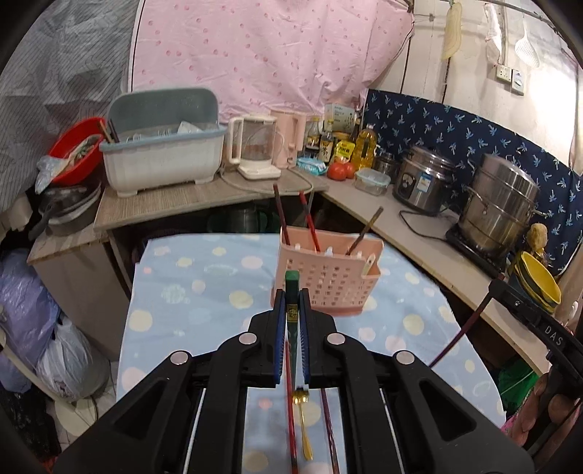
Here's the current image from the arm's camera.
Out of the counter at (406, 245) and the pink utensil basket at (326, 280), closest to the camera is the pink utensil basket.
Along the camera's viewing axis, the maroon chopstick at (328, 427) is 0.229 m out.
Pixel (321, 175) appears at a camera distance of 1.007 m.
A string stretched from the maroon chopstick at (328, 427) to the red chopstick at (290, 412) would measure 0.059 m.
